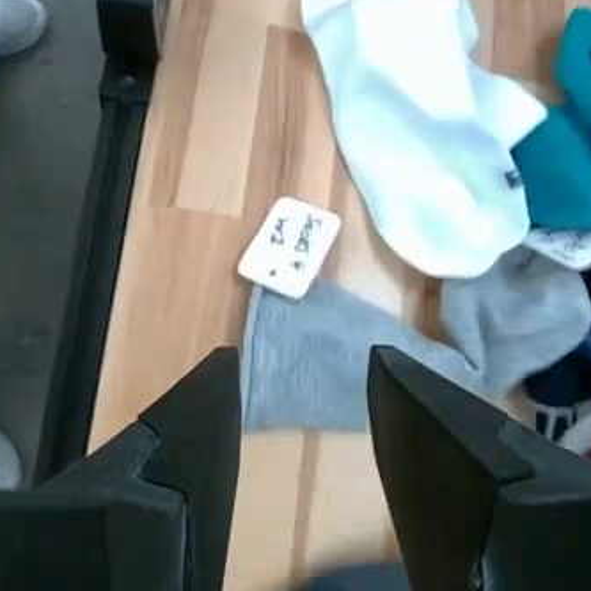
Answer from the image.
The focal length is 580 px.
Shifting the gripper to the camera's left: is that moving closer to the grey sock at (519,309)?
No

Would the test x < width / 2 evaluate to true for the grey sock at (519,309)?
No

